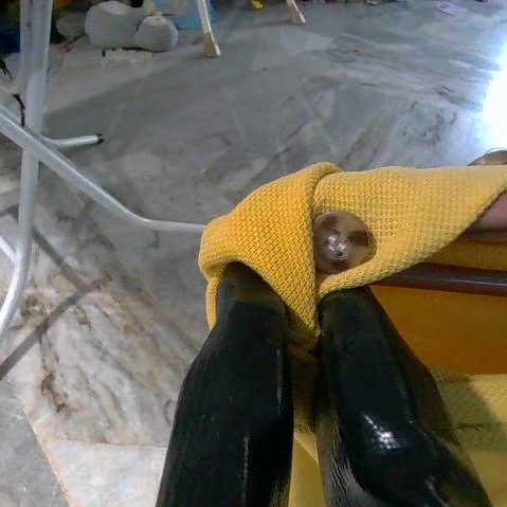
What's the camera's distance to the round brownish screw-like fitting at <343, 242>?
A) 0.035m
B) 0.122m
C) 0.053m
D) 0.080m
D
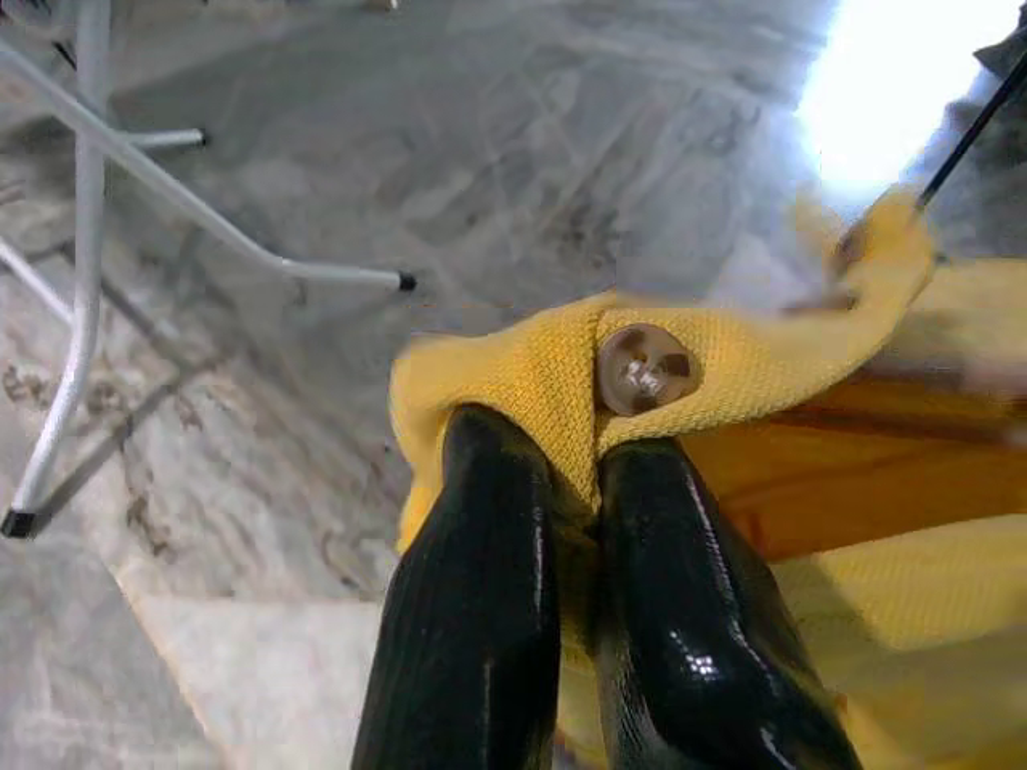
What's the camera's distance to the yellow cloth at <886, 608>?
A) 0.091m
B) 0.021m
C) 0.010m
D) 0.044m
A
